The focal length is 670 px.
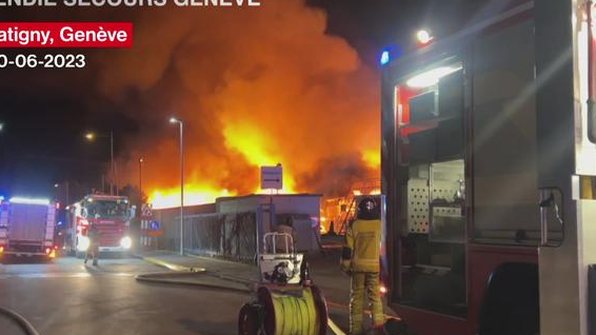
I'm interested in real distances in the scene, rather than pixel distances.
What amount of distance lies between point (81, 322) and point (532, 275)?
7024 mm

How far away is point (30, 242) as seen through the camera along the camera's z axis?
23.3m

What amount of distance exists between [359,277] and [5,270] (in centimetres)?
1476

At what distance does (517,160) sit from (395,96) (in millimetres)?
1505

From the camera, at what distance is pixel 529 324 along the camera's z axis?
3694mm

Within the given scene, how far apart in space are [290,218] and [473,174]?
14957mm

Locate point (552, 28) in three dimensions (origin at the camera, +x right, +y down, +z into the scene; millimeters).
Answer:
(1125, -613, 2985)

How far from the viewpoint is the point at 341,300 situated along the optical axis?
1157 cm

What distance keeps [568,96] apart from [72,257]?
26979 millimetres

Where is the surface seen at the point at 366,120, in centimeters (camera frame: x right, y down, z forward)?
(390, -265, 3794)

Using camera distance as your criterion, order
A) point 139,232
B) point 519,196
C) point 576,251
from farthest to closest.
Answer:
point 139,232, point 519,196, point 576,251

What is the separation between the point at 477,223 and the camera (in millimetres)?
4330

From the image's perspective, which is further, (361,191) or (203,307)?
(361,191)

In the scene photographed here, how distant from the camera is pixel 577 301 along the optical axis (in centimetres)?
276

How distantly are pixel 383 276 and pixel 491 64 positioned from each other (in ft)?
6.45

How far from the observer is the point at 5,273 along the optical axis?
17.8 m

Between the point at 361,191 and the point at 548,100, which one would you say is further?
the point at 361,191

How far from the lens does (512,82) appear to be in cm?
413

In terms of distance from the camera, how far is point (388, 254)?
5.36 metres

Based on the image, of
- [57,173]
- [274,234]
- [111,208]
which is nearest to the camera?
[274,234]

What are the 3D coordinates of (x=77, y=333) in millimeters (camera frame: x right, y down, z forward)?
(-2738, 2059, 8245)

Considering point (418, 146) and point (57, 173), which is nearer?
point (418, 146)

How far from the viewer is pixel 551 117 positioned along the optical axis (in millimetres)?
2941
